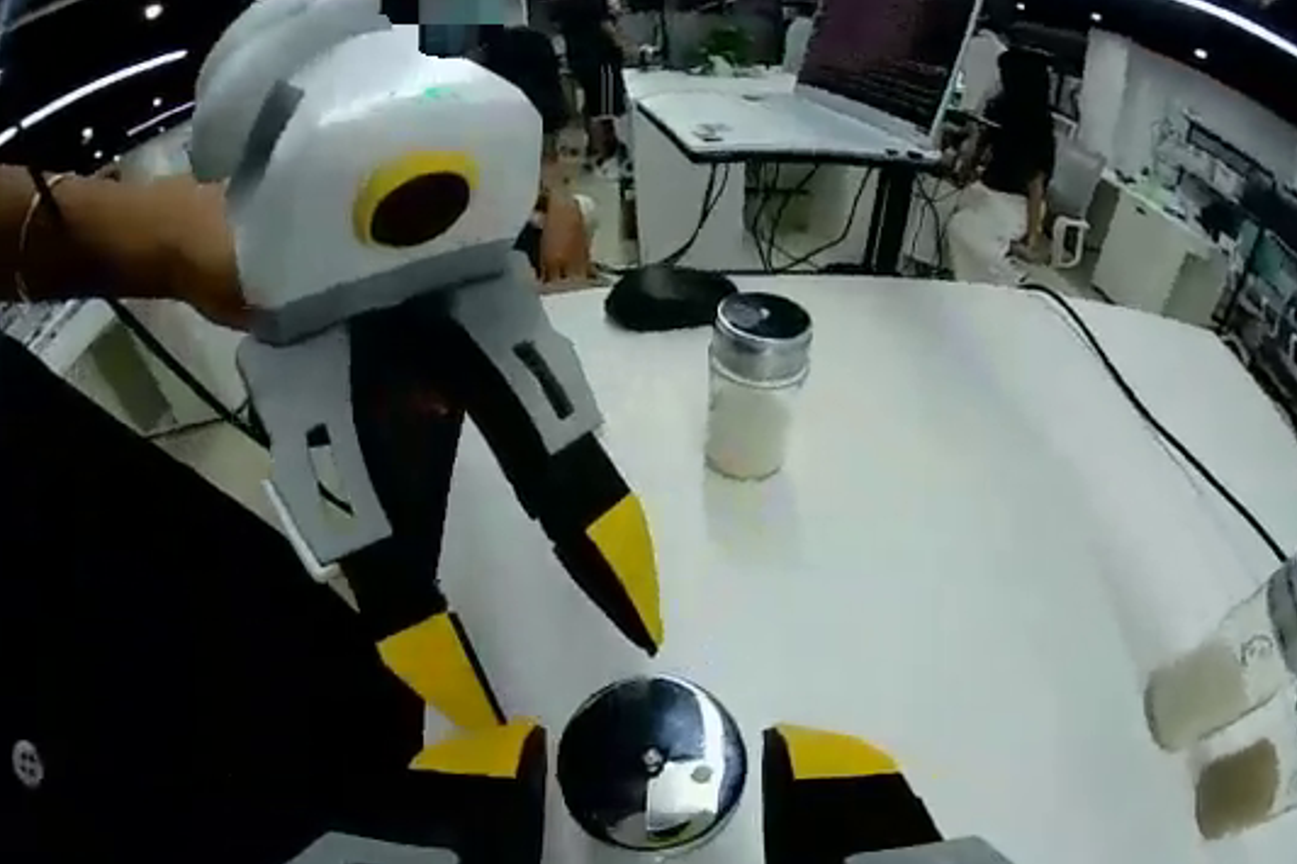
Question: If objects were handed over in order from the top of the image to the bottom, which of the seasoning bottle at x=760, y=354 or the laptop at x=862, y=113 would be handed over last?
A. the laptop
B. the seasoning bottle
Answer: B.

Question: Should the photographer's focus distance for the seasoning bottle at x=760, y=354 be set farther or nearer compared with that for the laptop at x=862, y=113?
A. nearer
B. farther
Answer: A.

